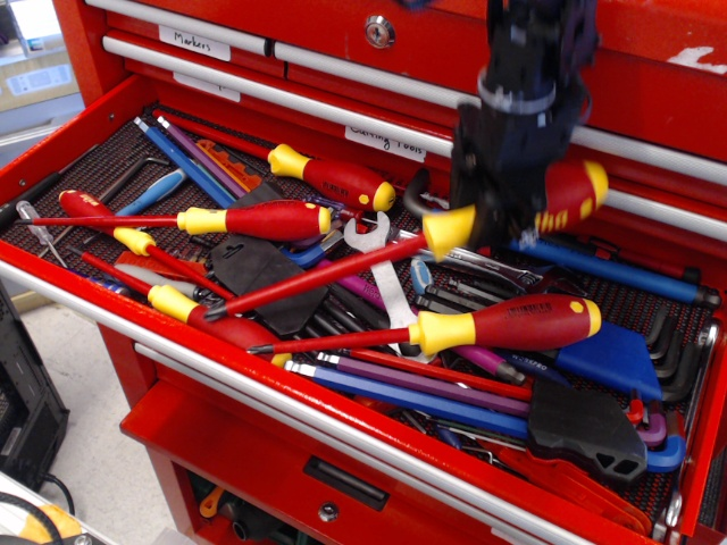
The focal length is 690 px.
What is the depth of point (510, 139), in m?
0.36
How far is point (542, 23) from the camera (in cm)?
32.8
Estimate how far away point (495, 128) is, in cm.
36.5
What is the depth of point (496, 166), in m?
0.38
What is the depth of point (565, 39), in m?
0.31
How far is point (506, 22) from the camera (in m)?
0.33
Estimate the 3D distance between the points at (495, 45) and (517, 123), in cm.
4.1
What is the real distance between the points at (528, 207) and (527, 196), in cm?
0.8
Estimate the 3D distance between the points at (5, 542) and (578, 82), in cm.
33.4
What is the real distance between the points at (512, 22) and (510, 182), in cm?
8.4
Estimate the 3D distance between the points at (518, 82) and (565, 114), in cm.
3.8
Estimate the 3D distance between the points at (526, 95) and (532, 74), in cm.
1.2
